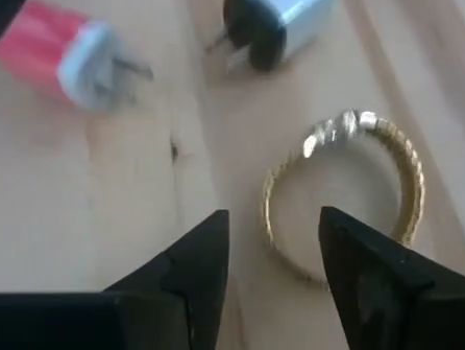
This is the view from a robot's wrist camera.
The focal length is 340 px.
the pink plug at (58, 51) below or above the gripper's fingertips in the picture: Above.
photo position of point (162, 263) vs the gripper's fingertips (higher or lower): Lower.
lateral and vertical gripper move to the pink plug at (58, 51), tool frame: 7.4 centimetres to the left, 5.3 centimetres up.
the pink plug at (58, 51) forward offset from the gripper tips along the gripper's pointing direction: 2.4 centimetres.
